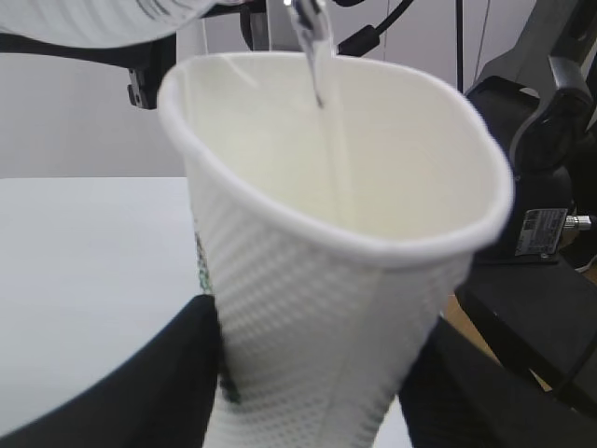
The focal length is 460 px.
What's the camera depth reading for the spot at (33,383)?
365 millimetres

Tell me how far into the scene the spot at (38,236) sits, measured from the camera.
549 millimetres

In this picture, how far from the camera is the spot at (270,273)?
76 millimetres

Find the depth of the spot at (414,20).
2022 millimetres

What's the range from the camera to the spot at (538,220)?
445 millimetres

Compute the depth of the spot at (438,16) in camera coordinates.
2009 millimetres

Give the depth of the spot at (552,433) relative to the camera.
63 millimetres

